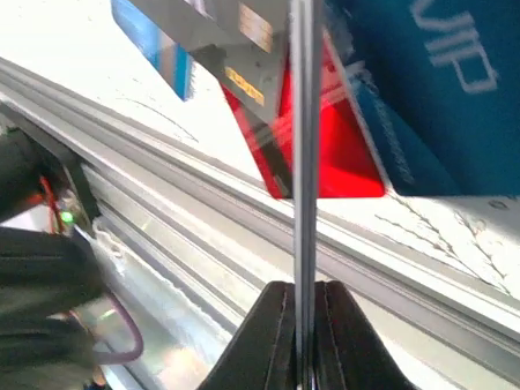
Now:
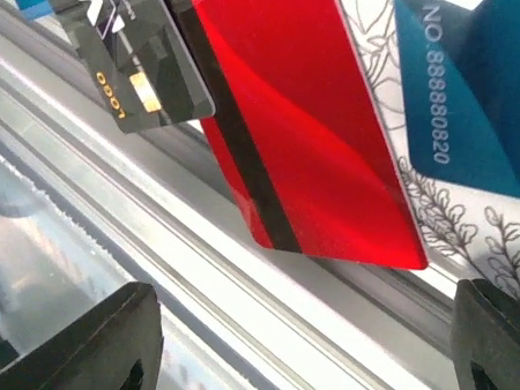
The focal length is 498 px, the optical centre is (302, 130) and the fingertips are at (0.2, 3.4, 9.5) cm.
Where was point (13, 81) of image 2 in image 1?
[154, 202]
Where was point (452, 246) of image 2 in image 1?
[446, 252]
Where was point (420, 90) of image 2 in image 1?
[378, 129]
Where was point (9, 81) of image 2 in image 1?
[152, 202]
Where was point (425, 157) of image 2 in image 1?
[400, 181]
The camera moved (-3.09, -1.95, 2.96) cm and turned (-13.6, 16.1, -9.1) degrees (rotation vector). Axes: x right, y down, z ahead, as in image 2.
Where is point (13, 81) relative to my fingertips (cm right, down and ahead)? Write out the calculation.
Same point in image 1: (154, 202)
Lens distortion: small
Corrected for the turn = (154, 202) rotated by (13.6, -16.1, 9.1) degrees = (-18, 45)
Shift in y = 45 - 81 = -36 px
Pixels from centre = 45 - 130 = -85 px
Depth = (focal length × move down - pixels from centre × move ahead) / shift = (498 × (-1.95) - (-85) × 2.96) / (-36) = (-971.1 - (-251.6)) / (-36) = -719.5 / (-36) = 20.0 cm
Right of the camera = (x - centre x) × depth / focal length = (13 - 302) × 20.0 / 498 = -11.6 cm
Down from the camera = (y - centre y) × depth / focal length = (81 - 130) × 20.0 / 498 = -2.0 cm
Offset = (right, down, depth) - fingertips = (-11.6, -2.0, 20.0) - (0.2, 3.4, 9.5) = (-11.8, -5.4, 10.5) cm
Between the fingers? no
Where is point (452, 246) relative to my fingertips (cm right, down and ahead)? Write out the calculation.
Same point in image 1: (446, 252)
Lens distortion: small
Corrected for the turn = (446, 252) rotated by (13.6, -16.1, 9.1) degrees = (290, 138)
Shift in x = 290 - 452 = -162 px
Pixels from centre = 290 - 302 = -12 px
Depth = (focal length × move right - pixels from centre × move ahead) / shift = (498 × (-3.09) - (-12) × 2.96) / (-162) = (-1538.82 - (-35.52)) / (-162) = -1503.3 / (-162) = 9.3 cm
Right of the camera = (x - centre x) × depth / focal length = (452 - 302) × 9.3 / 498 = 2.8 cm
Down from the camera = (y - centre y) × depth / focal length = (246 - 130) × 9.3 / 498 = 2.2 cm
Offset = (right, down, depth) - fingertips = (2.8, 2.2, 9.3) - (0.2, 3.4, 9.5) = (2.6, -1.2, -0.2) cm
Between the fingers? maybe
